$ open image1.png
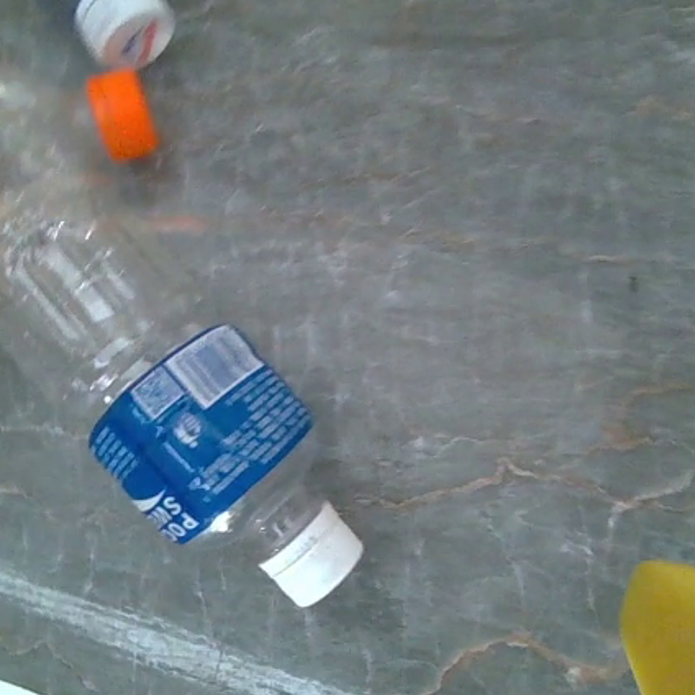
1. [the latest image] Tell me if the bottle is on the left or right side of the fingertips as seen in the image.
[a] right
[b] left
b
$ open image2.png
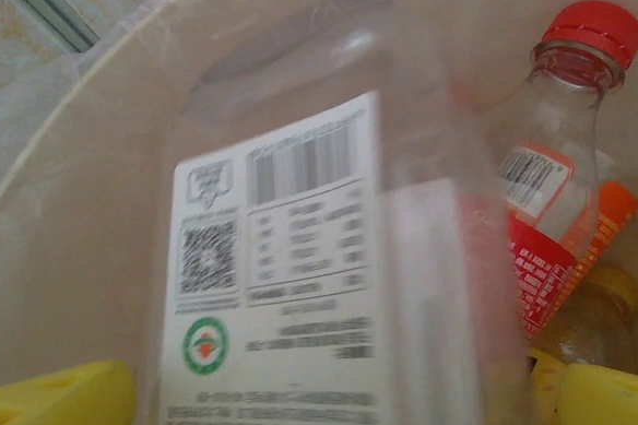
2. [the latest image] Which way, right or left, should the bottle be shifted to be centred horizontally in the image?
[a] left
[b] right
a
